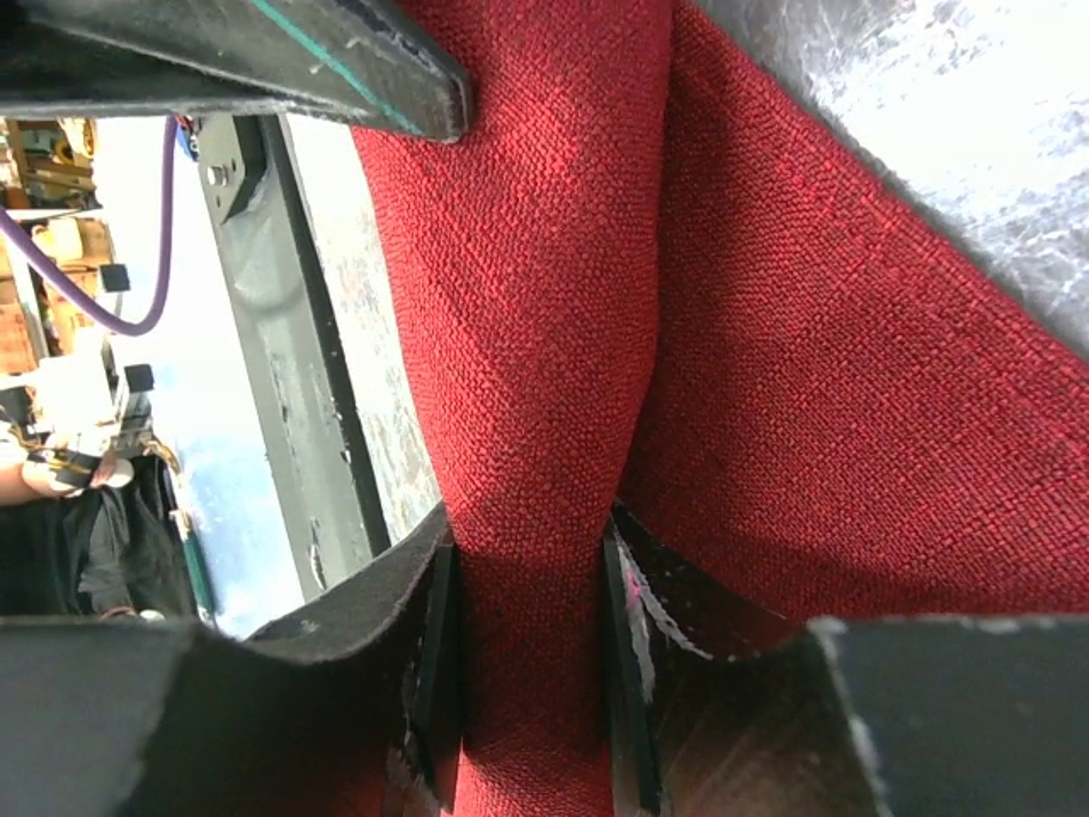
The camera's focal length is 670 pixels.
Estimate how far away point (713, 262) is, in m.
0.111
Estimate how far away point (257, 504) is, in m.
0.420
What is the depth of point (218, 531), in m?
0.554
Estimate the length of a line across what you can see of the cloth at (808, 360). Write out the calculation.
Real span: about 8.6 cm
Edges: (421, 420), (1035, 326)
Apparent span = sqrt((1035 - 421)^2 + (420 - 326)^2) = 621 px
